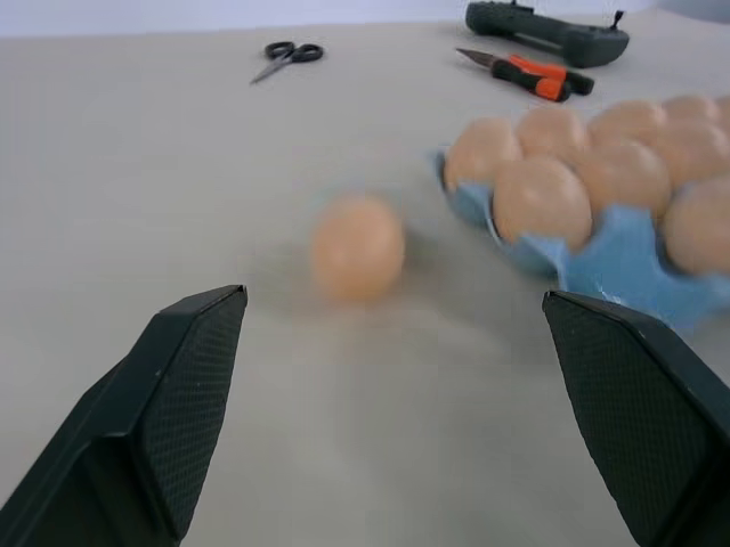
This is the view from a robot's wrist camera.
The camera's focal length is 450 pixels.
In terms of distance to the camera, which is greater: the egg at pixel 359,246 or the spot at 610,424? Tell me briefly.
the egg at pixel 359,246
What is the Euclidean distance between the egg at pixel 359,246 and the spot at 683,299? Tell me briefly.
12.5 centimeters or so.
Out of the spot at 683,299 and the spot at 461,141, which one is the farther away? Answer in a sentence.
I think the spot at 461,141.
